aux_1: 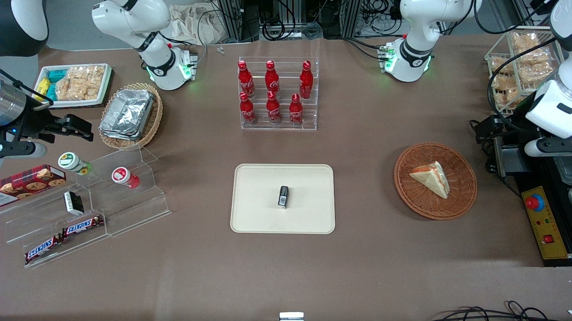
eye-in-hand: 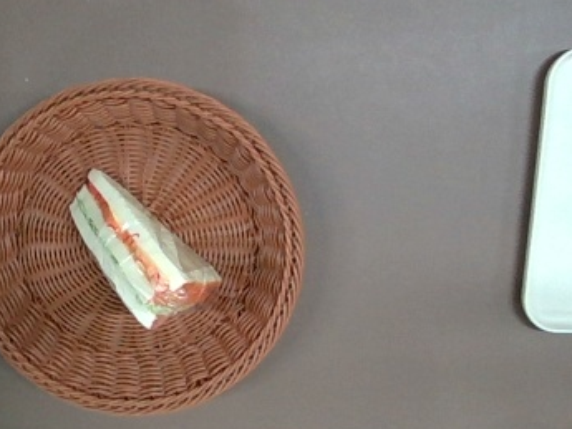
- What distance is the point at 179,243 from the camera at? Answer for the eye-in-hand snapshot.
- Looks like 548 millimeters.
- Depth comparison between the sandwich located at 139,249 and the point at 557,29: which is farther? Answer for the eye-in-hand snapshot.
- That's the point at 557,29.
